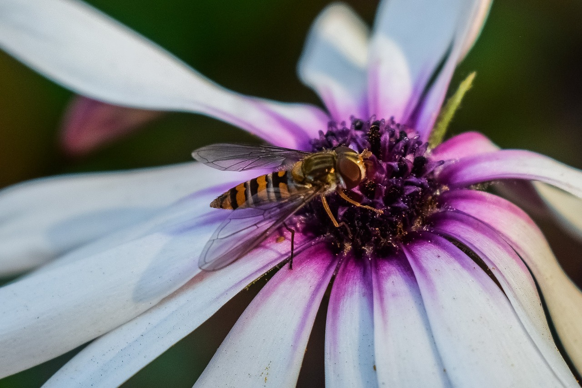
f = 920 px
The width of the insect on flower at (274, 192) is 0.8 centimetres.
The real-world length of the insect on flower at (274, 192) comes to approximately 1.2 centimetres.
